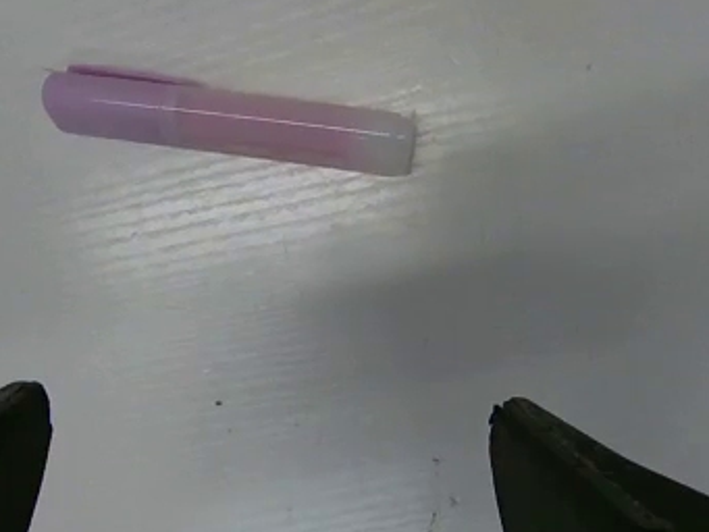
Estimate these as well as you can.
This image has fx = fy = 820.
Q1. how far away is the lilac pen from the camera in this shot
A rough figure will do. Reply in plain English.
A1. Its depth is about 10 in.

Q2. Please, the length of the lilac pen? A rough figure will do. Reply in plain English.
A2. I make the lilac pen about 5 in.

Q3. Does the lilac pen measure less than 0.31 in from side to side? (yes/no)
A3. no

